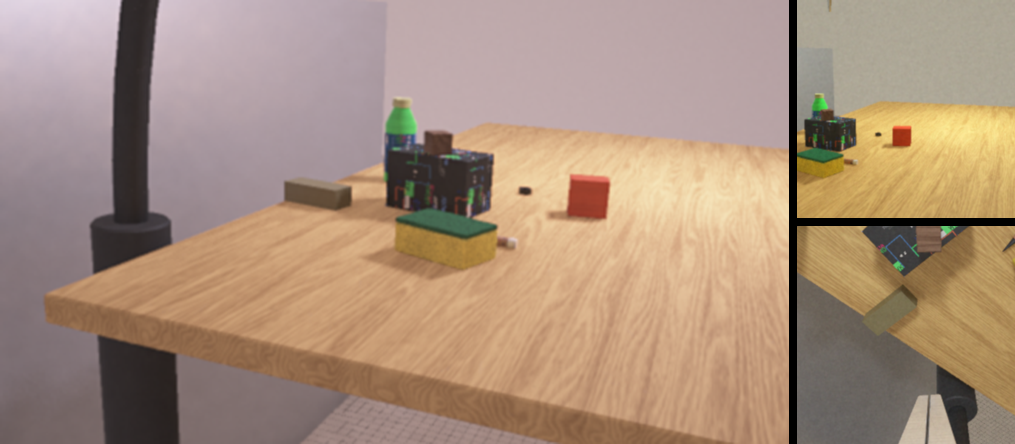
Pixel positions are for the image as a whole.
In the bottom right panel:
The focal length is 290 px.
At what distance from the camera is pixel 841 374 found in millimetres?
856

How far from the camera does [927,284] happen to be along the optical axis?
494 mm

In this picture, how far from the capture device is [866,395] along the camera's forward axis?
86.1cm

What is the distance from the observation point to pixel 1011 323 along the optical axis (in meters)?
0.522

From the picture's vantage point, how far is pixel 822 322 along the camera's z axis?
3.111ft

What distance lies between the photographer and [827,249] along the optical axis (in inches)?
18.86
